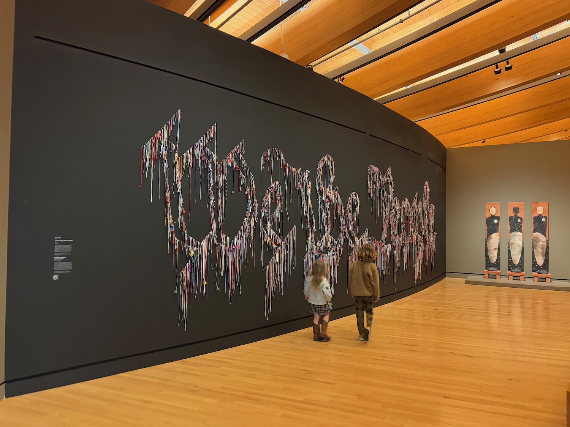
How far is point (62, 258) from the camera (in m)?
3.400
